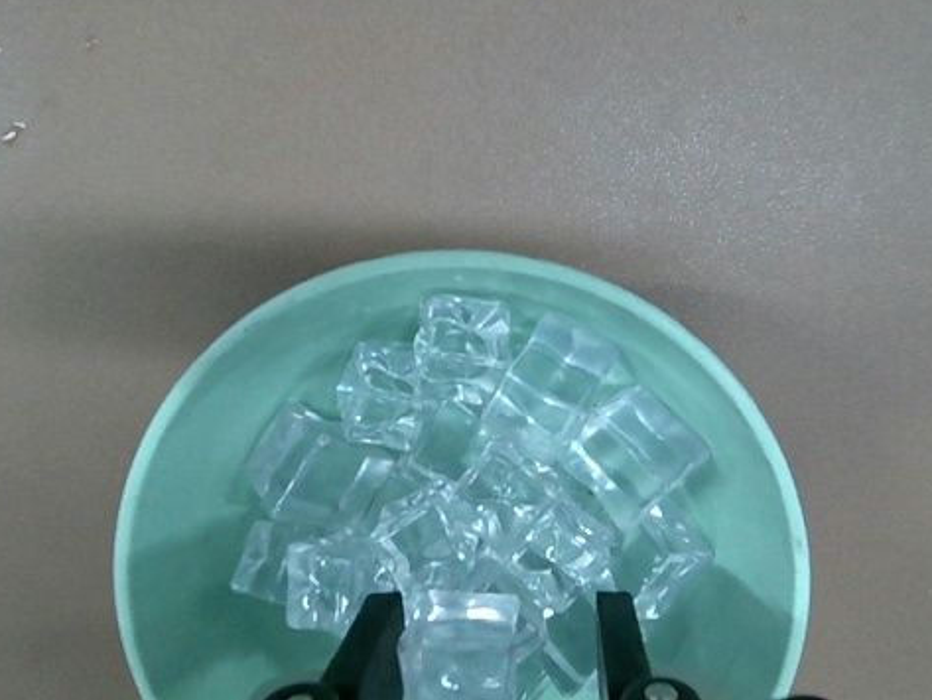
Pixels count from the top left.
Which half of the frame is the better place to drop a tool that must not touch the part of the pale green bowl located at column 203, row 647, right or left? Right
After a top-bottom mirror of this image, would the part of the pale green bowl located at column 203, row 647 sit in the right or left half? Left
